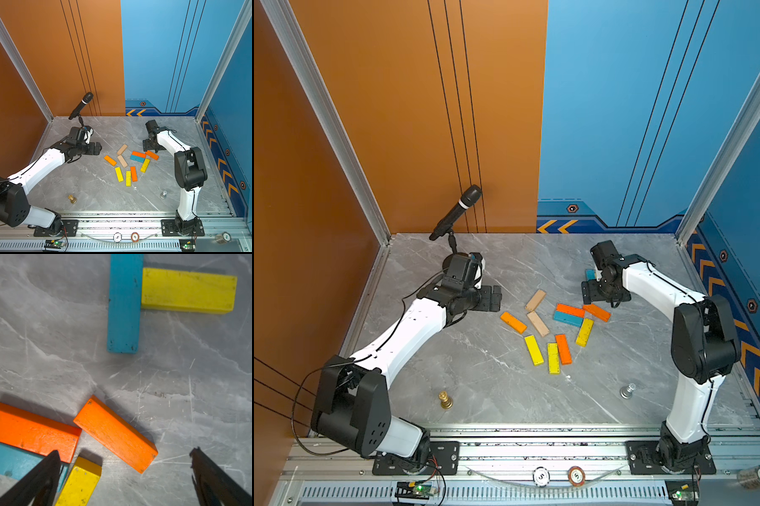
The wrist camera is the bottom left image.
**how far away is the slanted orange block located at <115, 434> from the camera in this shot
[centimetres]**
It's about 14.5 centimetres away.

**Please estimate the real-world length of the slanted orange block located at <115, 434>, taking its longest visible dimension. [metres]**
Maybe 0.089 metres.

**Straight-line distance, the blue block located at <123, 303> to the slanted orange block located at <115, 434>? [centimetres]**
Straight line: 11.8 centimetres.

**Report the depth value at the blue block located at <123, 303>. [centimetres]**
About 12.9 centimetres from the camera.

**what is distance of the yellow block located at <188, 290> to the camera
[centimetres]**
Approximately 13.2 centimetres.

